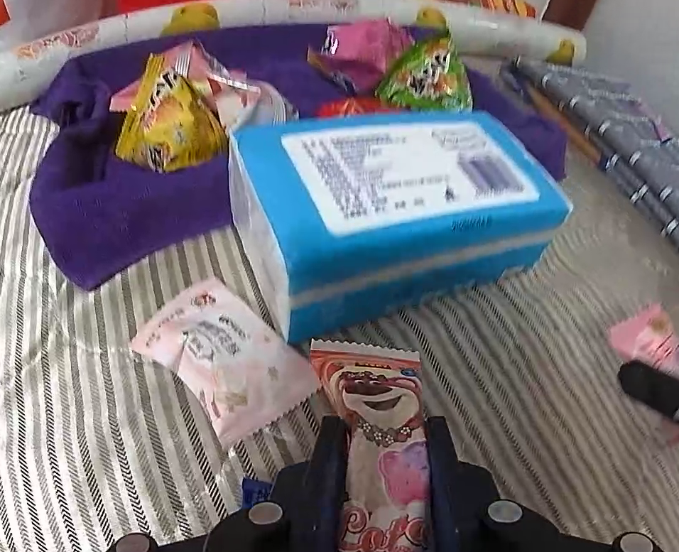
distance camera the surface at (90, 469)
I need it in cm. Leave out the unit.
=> 14.1
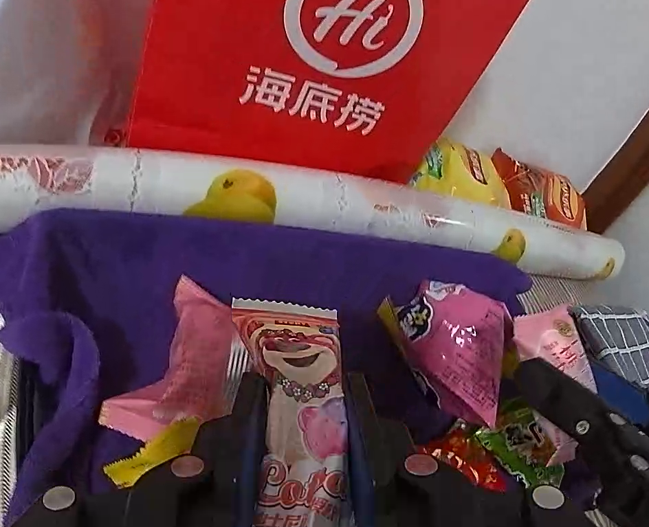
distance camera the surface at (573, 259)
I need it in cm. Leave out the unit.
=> 41.8
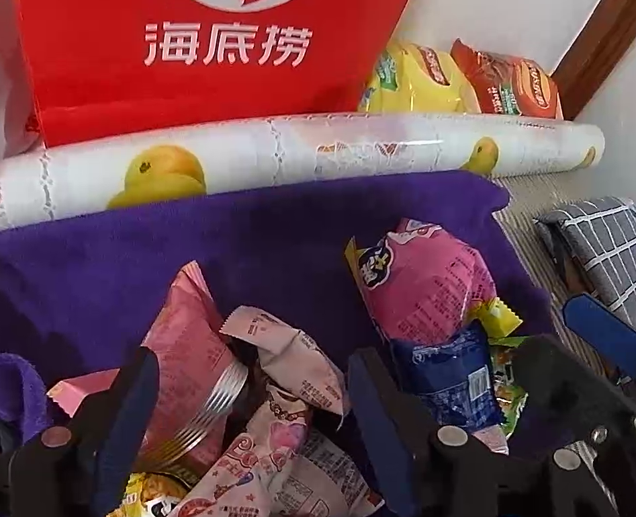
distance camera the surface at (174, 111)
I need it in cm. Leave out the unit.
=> 23.0
